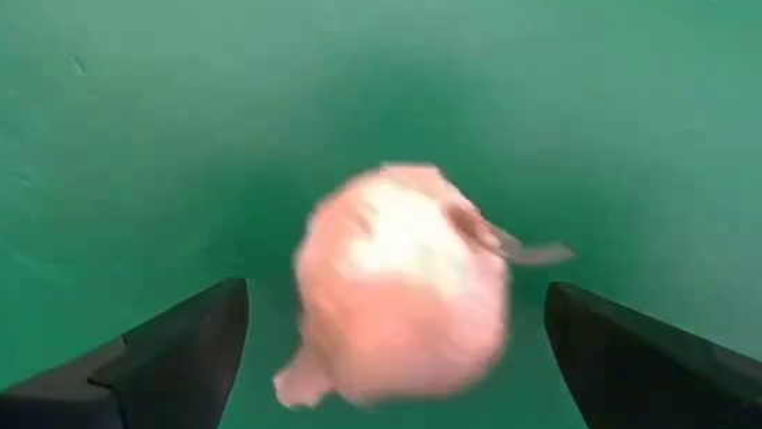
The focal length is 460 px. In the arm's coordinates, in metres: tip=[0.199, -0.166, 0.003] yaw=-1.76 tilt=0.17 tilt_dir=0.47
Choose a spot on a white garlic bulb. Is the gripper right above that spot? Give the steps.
White garlic bulb: at (398, 286)
Going straight down, the gripper lands at: (401, 298)
Gap right in the image ≈ 0.000 m
Gap up in the image ≈ 0.011 m
Image right, in the arm's axes = (cos(yaw), sin(yaw)) = (cos(-1.76), sin(-1.76)) = (-0.188, -0.982)
Image up, in the arm's axes = (-sin(yaw), cos(yaw)) = (0.982, -0.188)
Move = gap right · image right + gap up · image up = 0.000 · (-0.188, -0.982) + 0.011 · (0.982, -0.188) = (0.011, -0.002) m
Goal = tip + move = (0.199, -0.166) + (0.011, -0.002) = (0.210, -0.168) m
Length of the move = √(0.011² + (-0.002)²) = 0.011 m
Lined up (within 0.02 m)? 0.011 < 0.02, so yes
